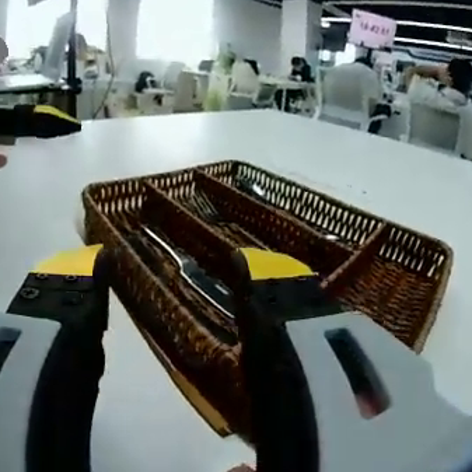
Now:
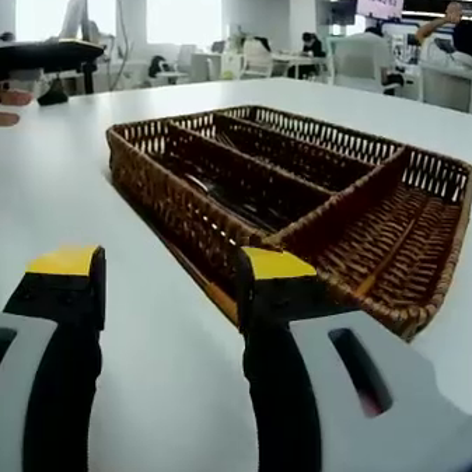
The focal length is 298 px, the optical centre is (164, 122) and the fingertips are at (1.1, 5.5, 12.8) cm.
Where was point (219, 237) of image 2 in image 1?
[188, 325]
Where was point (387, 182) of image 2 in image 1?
[362, 263]
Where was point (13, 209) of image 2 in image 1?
out of view
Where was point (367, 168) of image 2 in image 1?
[345, 254]
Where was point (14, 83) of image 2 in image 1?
out of view
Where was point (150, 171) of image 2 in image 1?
[123, 254]
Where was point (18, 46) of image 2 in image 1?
out of view
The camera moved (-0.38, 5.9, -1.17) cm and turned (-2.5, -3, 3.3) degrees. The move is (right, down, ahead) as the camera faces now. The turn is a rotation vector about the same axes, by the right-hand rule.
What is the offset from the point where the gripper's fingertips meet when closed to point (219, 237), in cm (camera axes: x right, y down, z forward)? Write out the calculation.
Match in image 1: (188, 325)
Lens distortion: too large to triangulate
Depth by eye ≈ 16.7 cm
Right of the camera ≈ 3.3 cm
Down from the camera ≈ 6.9 cm
Offset = (right, down, depth) − fingertips = (3.3, 6.9, 16.7) − (1.1, 5.5, 12.8) = (2.2, 1.4, 3.9) cm
Would closing now pinch that exact spot? no
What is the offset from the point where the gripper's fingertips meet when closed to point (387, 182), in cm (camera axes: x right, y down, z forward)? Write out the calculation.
Match in image 1: (362, 263)
Lens distortion: too large to triangulate
Depth by eye ≈ 22.8 cm
Right of the camera ≈ 21.9 cm
Down from the camera ≈ 5.9 cm
Offset = (right, down, depth) − fingertips = (21.9, 5.9, 22.8) − (1.1, 5.5, 12.8) = (20.8, 0.4, 10.0) cm
Would closing now pinch that exact spot? no
